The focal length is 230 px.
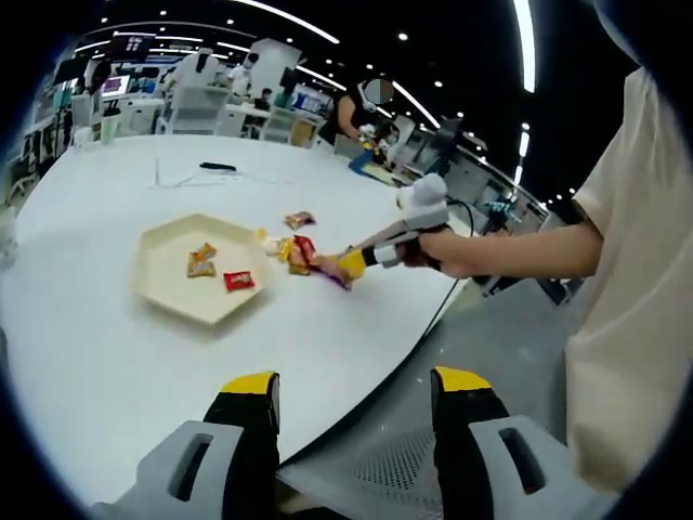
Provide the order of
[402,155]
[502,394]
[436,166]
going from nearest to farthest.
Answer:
[502,394] → [436,166] → [402,155]

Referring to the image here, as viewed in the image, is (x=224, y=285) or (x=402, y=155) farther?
(x=402, y=155)

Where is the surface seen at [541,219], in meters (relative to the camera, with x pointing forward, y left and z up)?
(3.938, -4.489, 1.082)

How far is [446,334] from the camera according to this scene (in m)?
0.404

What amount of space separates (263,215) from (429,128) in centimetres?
546.2

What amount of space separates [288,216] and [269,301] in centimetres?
24.2

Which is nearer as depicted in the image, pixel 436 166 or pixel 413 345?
pixel 413 345

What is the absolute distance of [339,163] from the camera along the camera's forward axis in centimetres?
131.5

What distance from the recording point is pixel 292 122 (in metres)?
2.722

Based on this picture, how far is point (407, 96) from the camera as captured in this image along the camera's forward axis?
164.13 inches

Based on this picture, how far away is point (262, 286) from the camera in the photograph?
0.971 feet

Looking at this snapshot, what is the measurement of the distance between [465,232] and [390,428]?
1.386 m

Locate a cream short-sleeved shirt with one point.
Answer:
(635, 294)

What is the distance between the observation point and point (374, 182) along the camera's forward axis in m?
1.239

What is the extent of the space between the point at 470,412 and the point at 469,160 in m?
5.900

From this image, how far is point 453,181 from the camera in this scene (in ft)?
16.004

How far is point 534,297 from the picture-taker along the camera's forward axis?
11.55 inches

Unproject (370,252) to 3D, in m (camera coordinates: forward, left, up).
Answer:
(0.342, -0.030, 0.019)
